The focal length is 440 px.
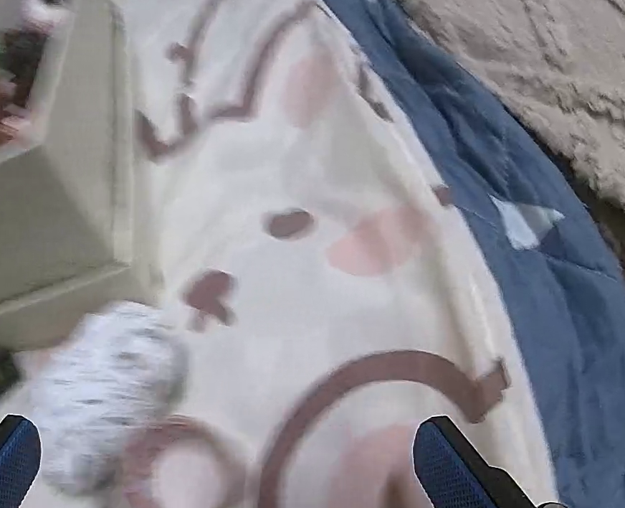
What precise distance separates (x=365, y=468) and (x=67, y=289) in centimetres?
14.1

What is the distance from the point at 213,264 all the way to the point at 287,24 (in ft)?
0.63

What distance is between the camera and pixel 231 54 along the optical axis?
0.879 feet

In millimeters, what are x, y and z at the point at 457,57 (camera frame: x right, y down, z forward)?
(109, -140, 285)

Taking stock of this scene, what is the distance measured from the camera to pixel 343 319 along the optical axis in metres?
0.17

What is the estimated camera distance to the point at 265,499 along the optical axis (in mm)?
145

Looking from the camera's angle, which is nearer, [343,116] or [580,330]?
[580,330]

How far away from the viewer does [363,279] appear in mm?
183

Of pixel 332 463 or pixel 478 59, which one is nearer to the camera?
pixel 332 463

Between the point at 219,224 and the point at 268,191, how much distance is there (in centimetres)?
2.8

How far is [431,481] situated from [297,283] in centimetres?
10.2

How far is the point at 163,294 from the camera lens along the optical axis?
0.19 meters

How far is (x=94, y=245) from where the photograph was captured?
160 mm

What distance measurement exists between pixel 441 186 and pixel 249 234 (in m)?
0.10

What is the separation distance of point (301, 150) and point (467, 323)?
0.12 m

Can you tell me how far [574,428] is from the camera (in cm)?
17.1

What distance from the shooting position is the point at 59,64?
0.13 m

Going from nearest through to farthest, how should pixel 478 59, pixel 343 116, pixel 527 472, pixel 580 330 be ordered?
pixel 527 472 < pixel 580 330 < pixel 343 116 < pixel 478 59

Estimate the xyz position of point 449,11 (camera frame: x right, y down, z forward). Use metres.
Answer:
(0.108, -0.178, 0.283)

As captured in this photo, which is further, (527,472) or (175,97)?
(175,97)

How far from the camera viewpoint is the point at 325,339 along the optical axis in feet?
0.56

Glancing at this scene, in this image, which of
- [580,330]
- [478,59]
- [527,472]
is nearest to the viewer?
[527,472]

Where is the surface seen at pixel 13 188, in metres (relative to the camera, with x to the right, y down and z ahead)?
(-0.097, -0.024, 0.121)
